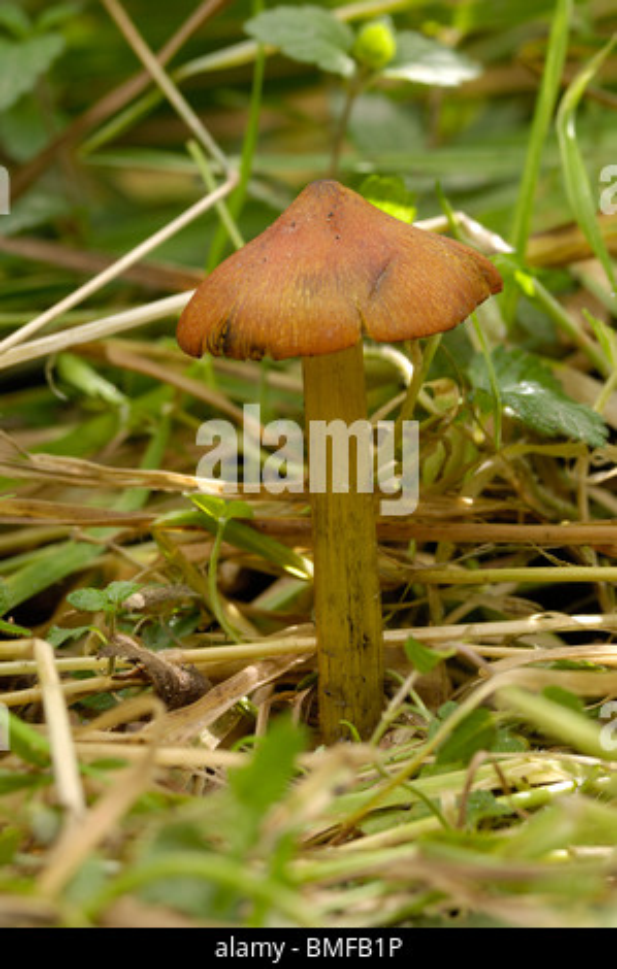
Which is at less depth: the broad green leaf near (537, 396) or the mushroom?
the mushroom
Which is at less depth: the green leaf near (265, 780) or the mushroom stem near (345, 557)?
the green leaf
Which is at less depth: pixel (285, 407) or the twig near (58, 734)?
the twig near (58, 734)
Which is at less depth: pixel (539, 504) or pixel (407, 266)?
pixel (407, 266)
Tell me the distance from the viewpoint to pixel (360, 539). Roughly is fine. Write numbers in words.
two hundred twenty-two millimetres
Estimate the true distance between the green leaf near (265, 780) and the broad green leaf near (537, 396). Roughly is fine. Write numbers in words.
ninety-five millimetres
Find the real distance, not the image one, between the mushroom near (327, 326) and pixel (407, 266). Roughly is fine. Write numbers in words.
fifteen millimetres
